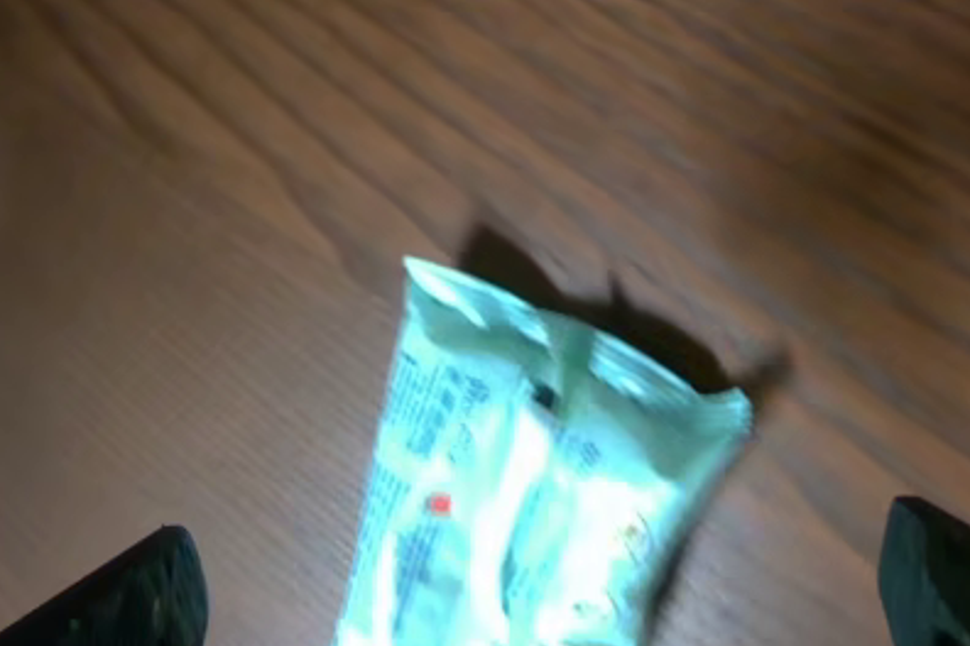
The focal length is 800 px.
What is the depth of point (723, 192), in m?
0.172
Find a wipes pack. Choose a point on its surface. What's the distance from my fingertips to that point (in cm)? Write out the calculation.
Where the fingertips would meet: pixel (520, 584), depth ≈ 9.5 cm
Wipes pack: pixel (554, 451), depth ≈ 16.3 cm
Forward = object depth - fingertip depth = 16.3 - 9.5 = 6.8 cm
Right of the fingertips ≈ 0.7 cm
Down from the fingertips ≈ -0.2 cm
Distance = √(forward² + right² + down²) = √(6.8² + 0.7² + (-0.2)²) = 6.8 cm
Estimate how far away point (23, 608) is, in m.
0.271
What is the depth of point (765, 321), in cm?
17.1
